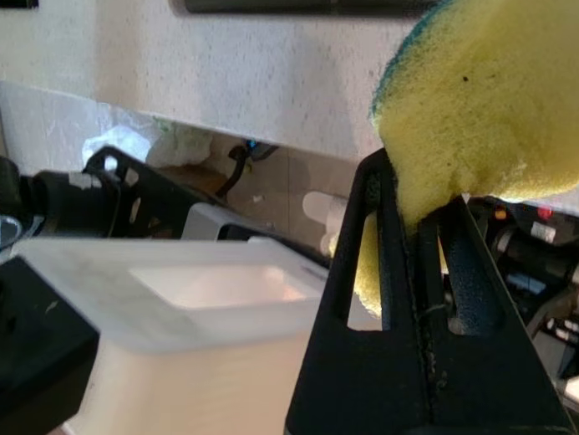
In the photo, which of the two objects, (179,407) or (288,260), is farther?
(288,260)

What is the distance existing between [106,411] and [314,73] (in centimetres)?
26.7

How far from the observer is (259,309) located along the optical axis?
0.354 m

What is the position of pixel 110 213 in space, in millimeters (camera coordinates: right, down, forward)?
(-207, -5, 658)

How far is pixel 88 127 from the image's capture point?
2758mm

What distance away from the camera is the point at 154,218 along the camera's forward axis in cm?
63.9

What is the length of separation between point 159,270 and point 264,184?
161.8 cm

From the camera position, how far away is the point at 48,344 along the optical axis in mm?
267

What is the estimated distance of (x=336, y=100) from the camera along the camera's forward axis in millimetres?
400

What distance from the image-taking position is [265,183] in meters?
1.975

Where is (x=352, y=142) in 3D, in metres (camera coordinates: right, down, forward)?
(0.047, -0.056, 0.399)

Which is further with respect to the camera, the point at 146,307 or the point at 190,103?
the point at 190,103

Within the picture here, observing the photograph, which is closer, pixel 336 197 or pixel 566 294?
pixel 566 294

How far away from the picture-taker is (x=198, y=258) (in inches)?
16.54

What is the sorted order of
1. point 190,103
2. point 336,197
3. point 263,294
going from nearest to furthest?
point 263,294 → point 190,103 → point 336,197

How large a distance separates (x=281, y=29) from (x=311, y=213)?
1432 millimetres

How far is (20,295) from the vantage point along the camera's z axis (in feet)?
0.972

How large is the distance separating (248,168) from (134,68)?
1.414 m

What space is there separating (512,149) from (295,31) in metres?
0.328

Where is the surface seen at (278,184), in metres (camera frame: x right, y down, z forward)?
(-0.034, -0.118, 1.928)

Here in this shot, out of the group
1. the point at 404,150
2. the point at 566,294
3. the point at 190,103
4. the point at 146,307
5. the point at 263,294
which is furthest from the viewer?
the point at 566,294

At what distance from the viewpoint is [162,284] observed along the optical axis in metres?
0.370

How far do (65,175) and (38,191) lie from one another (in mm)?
37
